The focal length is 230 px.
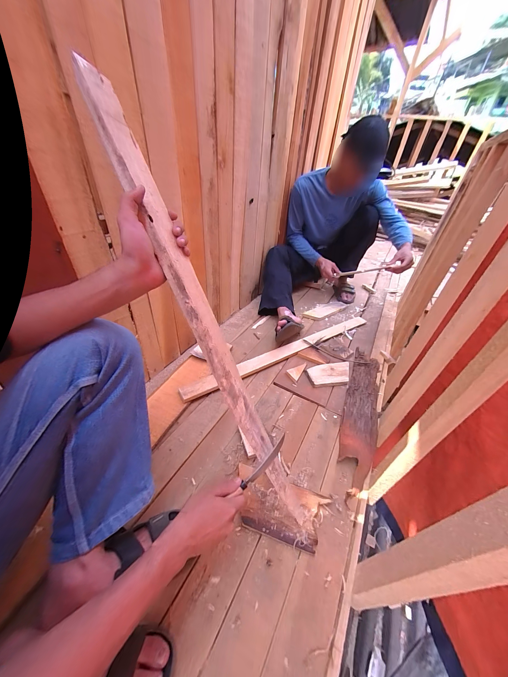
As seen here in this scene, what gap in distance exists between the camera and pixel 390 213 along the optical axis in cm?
118.3

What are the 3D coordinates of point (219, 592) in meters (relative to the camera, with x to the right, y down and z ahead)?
(-0.065, 0.478, 0.440)

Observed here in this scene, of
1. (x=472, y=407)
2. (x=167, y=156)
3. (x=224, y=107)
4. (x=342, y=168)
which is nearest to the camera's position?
(x=472, y=407)

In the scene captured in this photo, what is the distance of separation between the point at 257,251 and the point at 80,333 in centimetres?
94.6

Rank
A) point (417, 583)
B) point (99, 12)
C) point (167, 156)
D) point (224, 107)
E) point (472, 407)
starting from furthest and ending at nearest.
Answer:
point (224, 107)
point (167, 156)
point (99, 12)
point (472, 407)
point (417, 583)

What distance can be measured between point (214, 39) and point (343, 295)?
3.623ft

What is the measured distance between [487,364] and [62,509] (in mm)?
661

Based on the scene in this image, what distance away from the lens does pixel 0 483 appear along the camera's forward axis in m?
0.296

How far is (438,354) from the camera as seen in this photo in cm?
54.2

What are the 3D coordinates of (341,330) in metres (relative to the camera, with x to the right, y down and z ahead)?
(0.407, -0.035, 1.082)

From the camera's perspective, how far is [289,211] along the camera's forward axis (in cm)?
130.8

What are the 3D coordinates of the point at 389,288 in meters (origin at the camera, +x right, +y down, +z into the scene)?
(0.904, -0.330, 1.550)

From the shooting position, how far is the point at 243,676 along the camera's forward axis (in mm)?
367

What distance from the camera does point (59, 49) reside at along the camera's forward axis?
0.369 metres

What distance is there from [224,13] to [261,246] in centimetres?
69.1

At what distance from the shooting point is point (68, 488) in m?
0.353

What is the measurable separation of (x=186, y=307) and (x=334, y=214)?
3.957ft

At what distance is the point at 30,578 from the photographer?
0.415 meters

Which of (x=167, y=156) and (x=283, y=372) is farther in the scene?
(x=283, y=372)

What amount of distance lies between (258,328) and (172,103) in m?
0.778

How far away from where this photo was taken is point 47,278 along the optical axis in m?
0.464

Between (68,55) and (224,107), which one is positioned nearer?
(68,55)

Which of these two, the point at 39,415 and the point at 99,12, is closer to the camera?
the point at 39,415
